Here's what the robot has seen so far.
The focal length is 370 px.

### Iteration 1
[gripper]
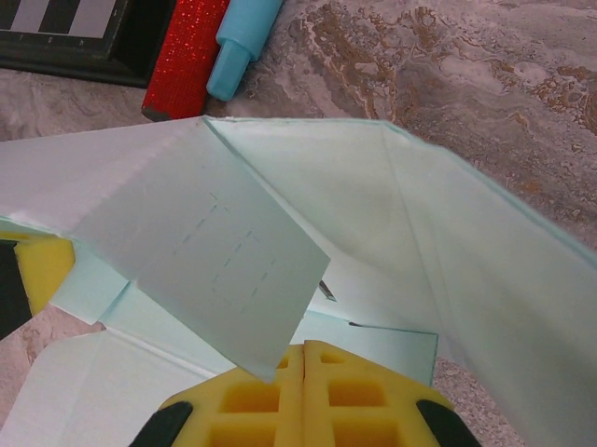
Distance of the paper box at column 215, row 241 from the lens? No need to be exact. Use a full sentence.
The paper box at column 215, row 241 sits 7 centimeters from the camera.

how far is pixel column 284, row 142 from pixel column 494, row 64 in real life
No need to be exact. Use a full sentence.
The distance of pixel column 494, row 64 from pixel column 284, row 142 is about 19 centimeters.

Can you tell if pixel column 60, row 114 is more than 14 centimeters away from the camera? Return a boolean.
True

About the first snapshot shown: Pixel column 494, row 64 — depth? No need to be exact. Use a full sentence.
Pixel column 494, row 64 lies at roughly 21 centimeters from the camera.

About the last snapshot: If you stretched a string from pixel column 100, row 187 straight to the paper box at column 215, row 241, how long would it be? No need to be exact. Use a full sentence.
The distance separating pixel column 100, row 187 and the paper box at column 215, row 241 is roughly 2 centimeters.


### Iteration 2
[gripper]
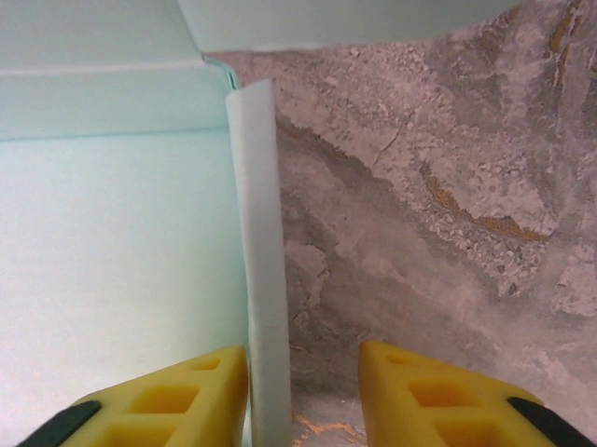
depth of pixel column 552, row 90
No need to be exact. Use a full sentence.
The depth of pixel column 552, row 90 is 9 centimeters.

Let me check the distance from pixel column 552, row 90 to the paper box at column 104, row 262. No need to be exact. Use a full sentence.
The Euclidean distance from pixel column 552, row 90 to the paper box at column 104, row 262 measures 13 centimeters.

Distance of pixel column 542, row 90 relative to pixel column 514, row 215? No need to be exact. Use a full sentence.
From pixel column 514, row 215 to pixel column 542, row 90 it is 3 centimeters.

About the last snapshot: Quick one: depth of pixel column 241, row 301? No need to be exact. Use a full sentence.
As far as I can tell, pixel column 241, row 301 is 10 centimeters from the camera.

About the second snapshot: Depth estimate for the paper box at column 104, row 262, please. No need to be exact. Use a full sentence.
The paper box at column 104, row 262 appears at a camera distance of 10 centimeters.


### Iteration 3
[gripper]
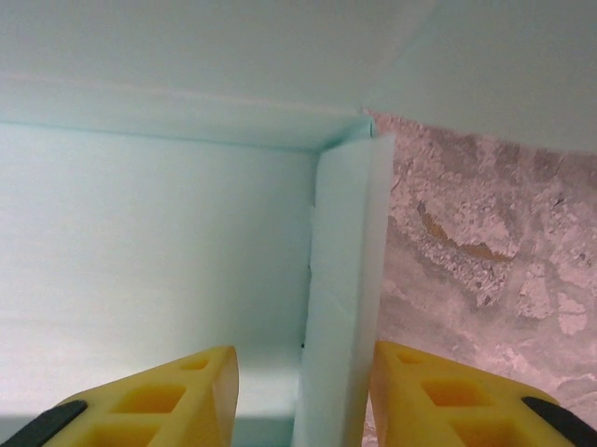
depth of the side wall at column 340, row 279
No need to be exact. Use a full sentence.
The side wall at column 340, row 279 has a depth from the camera of 9 centimeters.

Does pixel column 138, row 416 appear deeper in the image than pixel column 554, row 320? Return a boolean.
False


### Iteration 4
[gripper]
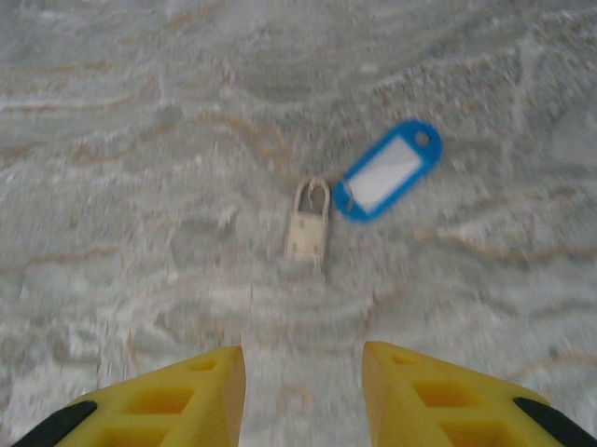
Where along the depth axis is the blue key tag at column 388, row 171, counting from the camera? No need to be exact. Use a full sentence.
The range from the camera to the blue key tag at column 388, row 171 is 14 centimeters.

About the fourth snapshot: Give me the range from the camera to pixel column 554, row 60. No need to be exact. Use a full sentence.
The range from the camera to pixel column 554, row 60 is 14 centimeters.

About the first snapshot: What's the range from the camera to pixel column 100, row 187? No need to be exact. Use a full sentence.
The distance between the lens and pixel column 100, row 187 is 6 centimeters.

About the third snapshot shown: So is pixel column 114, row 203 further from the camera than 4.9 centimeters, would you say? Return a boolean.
True

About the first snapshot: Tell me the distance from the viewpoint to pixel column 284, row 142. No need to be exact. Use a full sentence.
The camera sees pixel column 284, row 142 at a depth of 7 centimeters.

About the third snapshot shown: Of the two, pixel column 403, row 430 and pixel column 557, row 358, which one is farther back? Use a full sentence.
Of pixel column 403, row 430 and pixel column 557, row 358, the camera is farther from pixel column 557, row 358.

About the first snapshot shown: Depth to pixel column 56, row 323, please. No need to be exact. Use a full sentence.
The picture puts pixel column 56, row 323 at a depth of 30 centimeters.

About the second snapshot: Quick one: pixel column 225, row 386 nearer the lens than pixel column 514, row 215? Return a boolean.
True

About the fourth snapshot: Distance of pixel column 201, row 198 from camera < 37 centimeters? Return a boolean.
True

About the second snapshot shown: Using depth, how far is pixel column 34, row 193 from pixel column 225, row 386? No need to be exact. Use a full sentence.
The real-world distance between pixel column 34, row 193 and pixel column 225, row 386 is approximately 7 centimeters.

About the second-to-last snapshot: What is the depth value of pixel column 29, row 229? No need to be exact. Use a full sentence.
The distance between the camera and pixel column 29, row 229 comes out to 10 centimeters.

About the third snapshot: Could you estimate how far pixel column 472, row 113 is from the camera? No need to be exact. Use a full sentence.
The camera sees pixel column 472, row 113 at a depth of 12 centimeters.

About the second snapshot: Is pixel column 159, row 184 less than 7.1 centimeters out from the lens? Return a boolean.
False

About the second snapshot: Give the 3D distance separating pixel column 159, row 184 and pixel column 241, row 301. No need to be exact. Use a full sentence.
The direct distance between pixel column 159, row 184 and pixel column 241, row 301 works out to 4 centimeters.

